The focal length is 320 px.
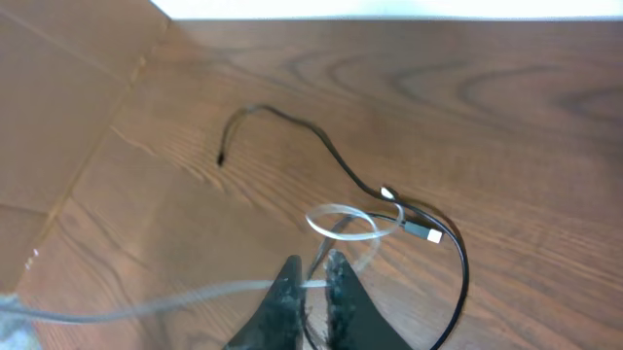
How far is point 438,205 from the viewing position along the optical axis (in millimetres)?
353

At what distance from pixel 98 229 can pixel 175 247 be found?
26.9 cm

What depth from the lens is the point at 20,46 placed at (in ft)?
2.173

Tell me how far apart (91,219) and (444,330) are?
75.3 cm

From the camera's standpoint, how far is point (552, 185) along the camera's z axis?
30.7 centimetres

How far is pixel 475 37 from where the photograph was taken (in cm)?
39.8

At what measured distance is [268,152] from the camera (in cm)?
50.9

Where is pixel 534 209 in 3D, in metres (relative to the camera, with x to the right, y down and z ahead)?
(0.222, 0.036, 0.307)

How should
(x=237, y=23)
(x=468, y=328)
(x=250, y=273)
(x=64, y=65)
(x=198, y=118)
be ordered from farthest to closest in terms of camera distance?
(x=64, y=65) > (x=237, y=23) > (x=198, y=118) > (x=250, y=273) > (x=468, y=328)

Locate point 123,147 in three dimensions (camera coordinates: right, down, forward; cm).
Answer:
(-44.3, -6.2, 75.1)

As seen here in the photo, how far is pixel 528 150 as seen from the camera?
327 mm

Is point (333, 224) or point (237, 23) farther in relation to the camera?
point (237, 23)

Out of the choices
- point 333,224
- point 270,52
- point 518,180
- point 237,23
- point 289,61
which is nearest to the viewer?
point 518,180

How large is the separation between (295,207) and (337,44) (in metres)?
0.274

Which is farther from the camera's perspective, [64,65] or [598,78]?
[64,65]

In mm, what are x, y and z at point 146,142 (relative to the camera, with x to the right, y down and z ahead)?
(-363, -69, 705)

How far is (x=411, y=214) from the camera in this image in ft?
1.196

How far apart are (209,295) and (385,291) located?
269mm

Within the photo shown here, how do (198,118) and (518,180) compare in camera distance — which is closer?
(518,180)

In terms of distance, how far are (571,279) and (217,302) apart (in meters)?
0.420

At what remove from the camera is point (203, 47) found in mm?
719

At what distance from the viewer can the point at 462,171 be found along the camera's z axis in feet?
1.156

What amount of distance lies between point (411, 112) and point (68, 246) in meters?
0.798
